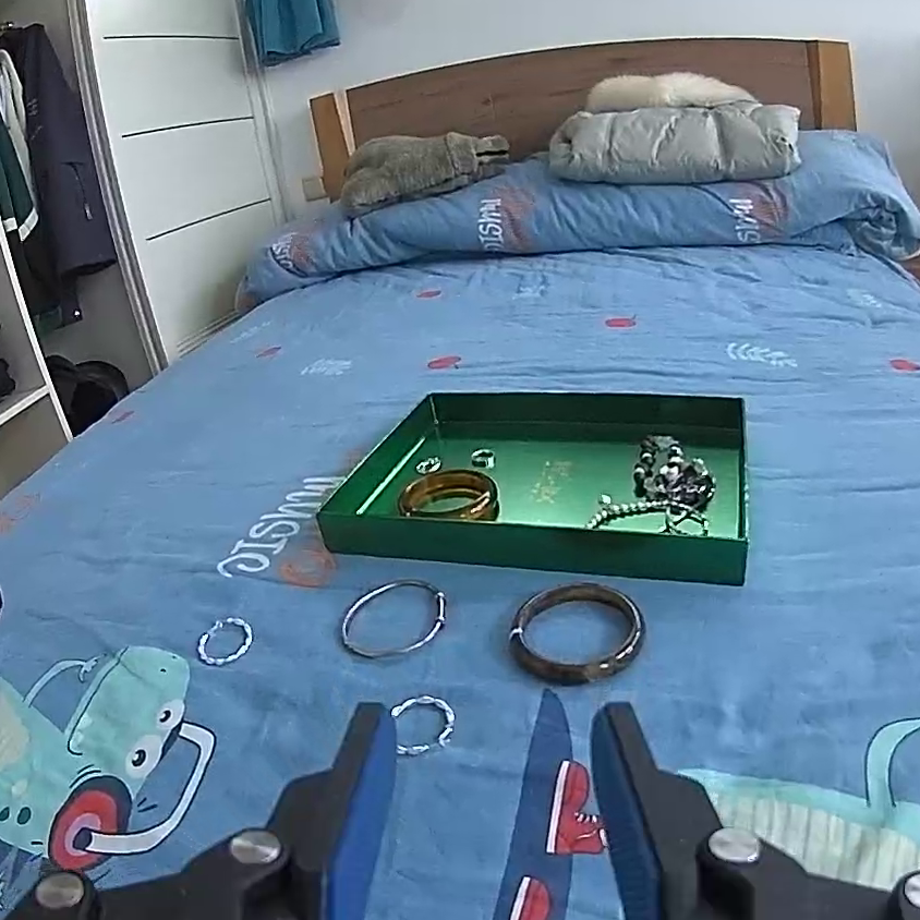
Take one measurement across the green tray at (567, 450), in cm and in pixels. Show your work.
Real size ≈ 31.1 cm
Edges: (359, 466), (746, 492)
Size in the image = √((746 - 359)² + (492 - 466)²) = 388 px
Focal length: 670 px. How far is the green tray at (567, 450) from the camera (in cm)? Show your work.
Distance from the camera = focal length · real size / size in the image = 670 · 31.1 / 388 = 53.7 cm
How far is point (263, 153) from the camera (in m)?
1.83
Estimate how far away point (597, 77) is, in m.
1.49
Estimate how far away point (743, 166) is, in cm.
116.4
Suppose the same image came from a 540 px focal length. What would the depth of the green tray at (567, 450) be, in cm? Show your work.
Distance from the camera = focal length · real size / size in the image = 540 · 31.1 / 388 = 43.3 cm
